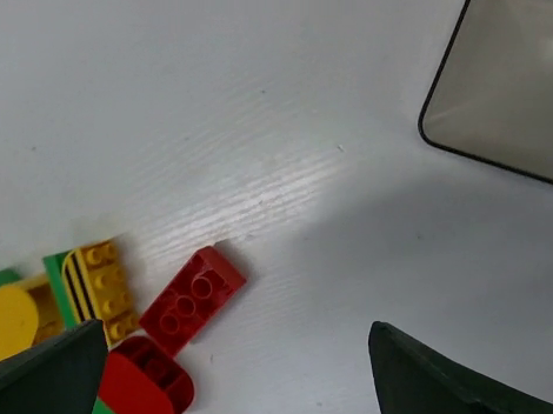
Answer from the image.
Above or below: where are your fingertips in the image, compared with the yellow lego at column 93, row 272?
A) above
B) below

B

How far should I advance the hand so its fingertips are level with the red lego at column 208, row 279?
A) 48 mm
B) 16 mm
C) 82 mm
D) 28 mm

C

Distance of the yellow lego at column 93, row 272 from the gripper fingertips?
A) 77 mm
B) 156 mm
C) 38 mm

B

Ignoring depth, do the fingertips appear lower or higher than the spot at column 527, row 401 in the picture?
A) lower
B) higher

B

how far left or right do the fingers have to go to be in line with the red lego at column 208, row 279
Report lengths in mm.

left by 20 mm

